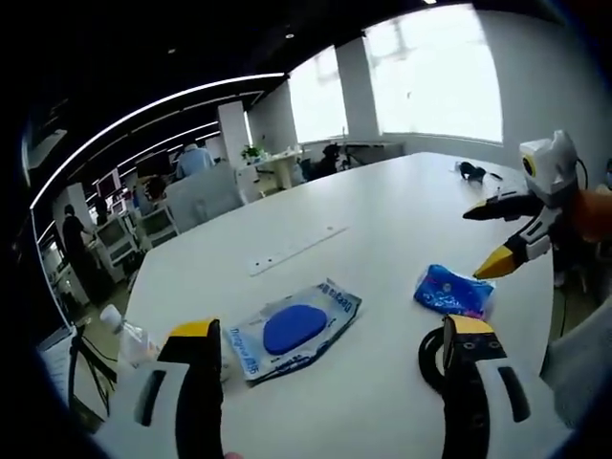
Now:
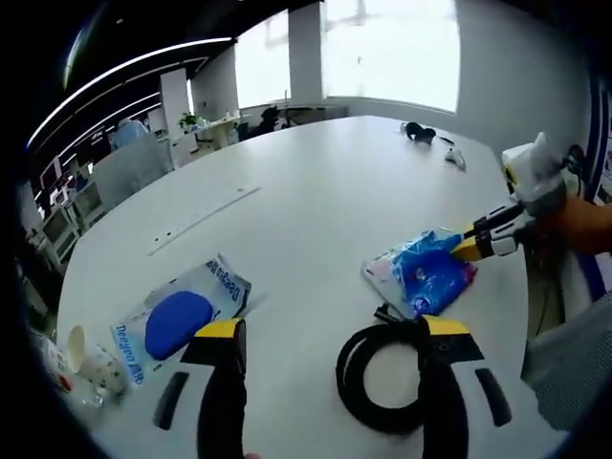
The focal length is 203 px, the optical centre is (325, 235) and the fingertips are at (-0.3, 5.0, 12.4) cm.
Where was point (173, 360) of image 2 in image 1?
[291, 355]
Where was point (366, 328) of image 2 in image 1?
[436, 329]
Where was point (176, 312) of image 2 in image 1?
[294, 319]
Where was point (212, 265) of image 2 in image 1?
[323, 287]
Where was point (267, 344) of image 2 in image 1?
[371, 340]
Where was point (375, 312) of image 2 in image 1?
[441, 319]
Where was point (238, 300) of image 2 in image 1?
[350, 311]
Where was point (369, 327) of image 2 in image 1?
[437, 328]
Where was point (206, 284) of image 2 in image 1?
[320, 300]
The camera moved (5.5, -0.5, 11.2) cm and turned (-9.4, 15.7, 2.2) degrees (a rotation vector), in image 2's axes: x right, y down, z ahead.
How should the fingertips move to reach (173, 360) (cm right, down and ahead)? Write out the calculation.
Match in image 1: (291, 355)
Lens distortion: too large to triangulate
Estimated depth: about 14.0 cm
Right of the camera: about -16.4 cm
Down from the camera: about 13.5 cm
Offset = (right, down, depth) - fingertips = (-16.4, 13.5, 14.0) - (-0.3, 5.0, 12.4) = (-16.1, 8.5, 1.6) cm
Would the fingertips close on that exact spot? no
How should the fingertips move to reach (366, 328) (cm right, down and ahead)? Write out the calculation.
Match in image 1: (436, 329)
Lens distortion: too large to triangulate
Estimated depth: about 18.3 cm
Right of the camera: about 4.1 cm
Down from the camera: about 9.2 cm
Offset = (right, down, depth) - fingertips = (4.1, 9.2, 18.3) - (-0.3, 5.0, 12.4) = (4.4, 4.2, 5.9) cm
Would the fingertips close on that exact spot? no
